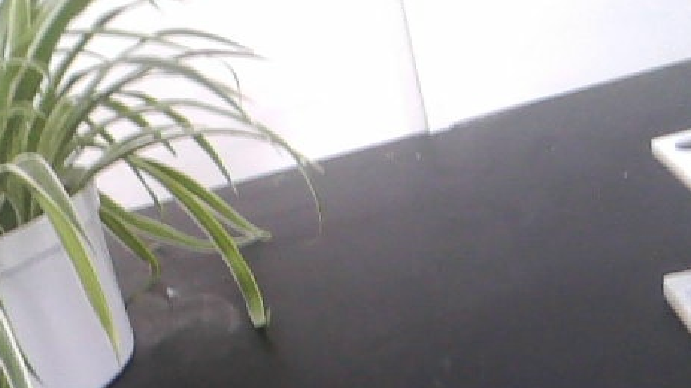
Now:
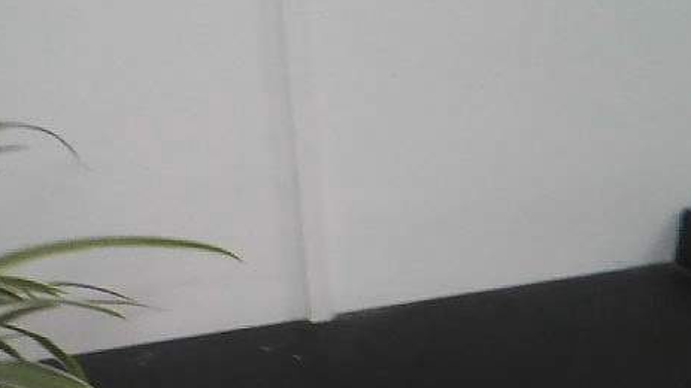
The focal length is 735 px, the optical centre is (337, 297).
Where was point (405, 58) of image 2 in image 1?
out of view
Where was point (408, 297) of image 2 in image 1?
[527, 98]
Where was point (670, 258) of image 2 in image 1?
out of view
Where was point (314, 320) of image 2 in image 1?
[432, 129]
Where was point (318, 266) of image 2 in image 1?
[432, 73]
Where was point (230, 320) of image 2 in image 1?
[352, 142]
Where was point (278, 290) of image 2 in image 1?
[395, 105]
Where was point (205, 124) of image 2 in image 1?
out of view
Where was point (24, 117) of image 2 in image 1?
out of view
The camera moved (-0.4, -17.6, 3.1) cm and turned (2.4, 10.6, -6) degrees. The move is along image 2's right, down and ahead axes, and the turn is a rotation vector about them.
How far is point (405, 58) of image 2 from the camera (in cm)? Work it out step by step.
In image 1: out of view, so can't triangulate
Depth by eye ~ 73.8 cm
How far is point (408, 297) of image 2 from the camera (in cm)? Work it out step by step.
In image 1: (527, 98)
Lens distortion: small
Corrected for the turn = (527, 98) rotated by (-2.4, -10.6, 6) degrees = (403, 150)
Disparity in y = 150 - 297 = -147 px
Pixels from centre = 150 - 297 = -147 px
Depth = (focal length * move down - pixels from centre * move ahead) / disparity = (735 * (-17.6) - (-147) * 3.1) / (-147) = (-12936 - (-455.7)) / (-147) = -12480.3 / (-147) = 84.9 cm
